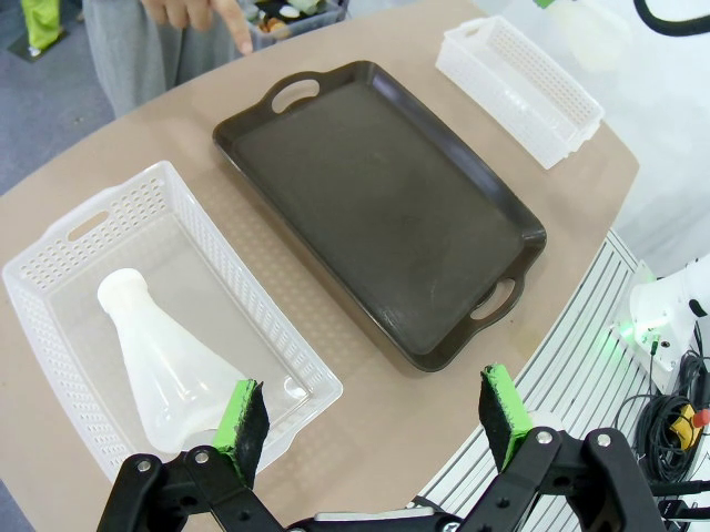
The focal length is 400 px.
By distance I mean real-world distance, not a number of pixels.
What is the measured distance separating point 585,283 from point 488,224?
1.159 feet

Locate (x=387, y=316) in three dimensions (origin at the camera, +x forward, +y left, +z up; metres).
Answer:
(0.444, -0.037, -0.050)

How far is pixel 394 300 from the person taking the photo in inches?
17.82

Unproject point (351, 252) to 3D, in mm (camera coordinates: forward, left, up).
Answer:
(462, 4, 22)

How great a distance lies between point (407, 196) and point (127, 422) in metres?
0.422

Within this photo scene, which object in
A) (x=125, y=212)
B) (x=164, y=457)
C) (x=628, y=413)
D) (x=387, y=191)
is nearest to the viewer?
(x=164, y=457)

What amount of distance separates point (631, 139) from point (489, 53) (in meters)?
0.897

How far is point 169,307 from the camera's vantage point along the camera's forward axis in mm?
390

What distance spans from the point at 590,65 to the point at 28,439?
1.735 meters

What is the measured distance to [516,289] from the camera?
18.22 inches

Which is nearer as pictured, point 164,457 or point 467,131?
point 164,457

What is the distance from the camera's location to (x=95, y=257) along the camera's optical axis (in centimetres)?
38.1

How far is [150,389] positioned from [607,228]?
70.8cm

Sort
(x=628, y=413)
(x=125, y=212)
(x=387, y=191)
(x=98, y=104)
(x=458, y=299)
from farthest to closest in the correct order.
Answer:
(x=98, y=104)
(x=628, y=413)
(x=387, y=191)
(x=458, y=299)
(x=125, y=212)

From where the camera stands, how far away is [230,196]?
454 millimetres

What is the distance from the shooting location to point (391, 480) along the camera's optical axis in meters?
0.383

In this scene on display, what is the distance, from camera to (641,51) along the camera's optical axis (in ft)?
3.128

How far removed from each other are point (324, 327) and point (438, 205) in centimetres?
22.4

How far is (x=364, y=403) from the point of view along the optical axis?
0.407 meters

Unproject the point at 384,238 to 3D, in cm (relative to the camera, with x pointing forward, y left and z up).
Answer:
(47.8, -3.6, 3.9)

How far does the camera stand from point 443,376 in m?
0.439

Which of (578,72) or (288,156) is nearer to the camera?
(288,156)
